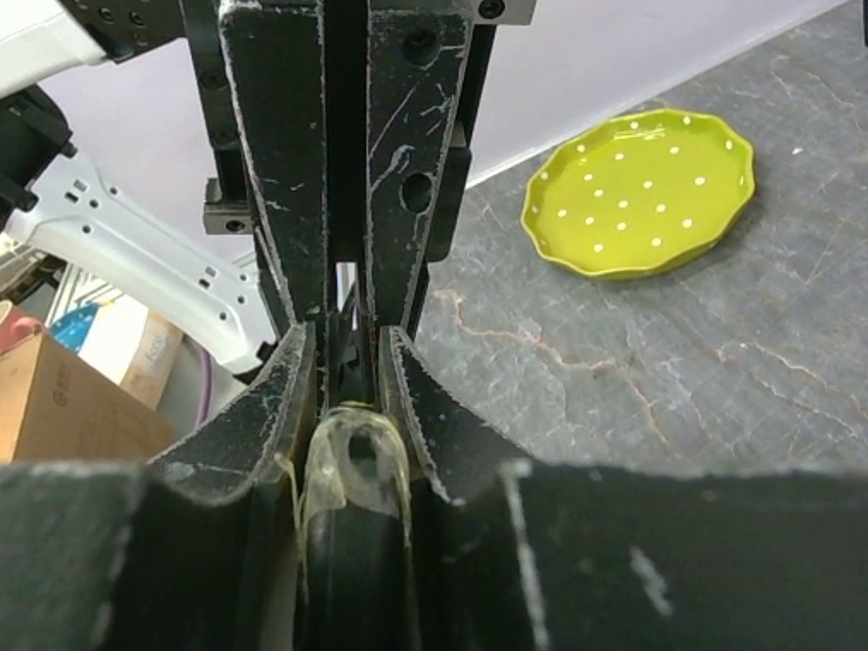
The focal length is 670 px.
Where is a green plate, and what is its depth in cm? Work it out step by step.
Location: (639, 194)
Opposite edges: (523, 217), (751, 173)
Span in pixels = sqrt((751 - 523)**2 + (217 - 173)**2) = 232 px
Real span ~ 19.2 cm
Depth = focal length * real span / span in pixels = 670 * 19.2 / 232 = 55.4 cm
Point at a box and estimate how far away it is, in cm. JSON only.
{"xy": [38, 406], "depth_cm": 55.7}
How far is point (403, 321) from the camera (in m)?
0.161
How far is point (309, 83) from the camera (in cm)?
14.0
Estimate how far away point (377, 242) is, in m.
0.156
